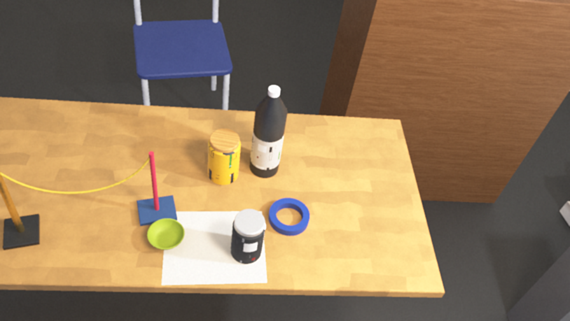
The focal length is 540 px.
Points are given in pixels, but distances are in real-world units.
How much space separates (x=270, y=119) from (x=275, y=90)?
0.264ft

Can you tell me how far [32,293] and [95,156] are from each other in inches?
36.66

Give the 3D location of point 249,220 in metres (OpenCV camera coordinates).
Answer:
(-0.088, 0.148, 1.328)

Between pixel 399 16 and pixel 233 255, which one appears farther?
pixel 399 16

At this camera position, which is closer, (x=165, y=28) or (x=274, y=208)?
(x=274, y=208)

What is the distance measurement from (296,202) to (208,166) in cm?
27.0

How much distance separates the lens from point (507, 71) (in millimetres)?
2128

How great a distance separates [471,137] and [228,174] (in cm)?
132.6

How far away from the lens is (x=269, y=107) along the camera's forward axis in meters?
1.420

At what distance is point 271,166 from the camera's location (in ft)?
5.160

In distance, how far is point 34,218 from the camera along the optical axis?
55.35 inches

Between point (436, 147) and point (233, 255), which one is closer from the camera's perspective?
point (233, 255)

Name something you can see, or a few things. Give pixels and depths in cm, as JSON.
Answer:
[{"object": "bottle", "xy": [268, 134], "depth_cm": 146.9}, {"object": "jar", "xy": [223, 156], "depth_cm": 147.2}]

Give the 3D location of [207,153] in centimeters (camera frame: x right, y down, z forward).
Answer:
(-23.7, -2.0, 164.4)

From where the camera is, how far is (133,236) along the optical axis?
1.423m

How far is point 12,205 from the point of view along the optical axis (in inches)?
50.99

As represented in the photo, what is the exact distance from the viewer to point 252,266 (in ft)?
4.609

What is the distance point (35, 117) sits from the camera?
1660 millimetres
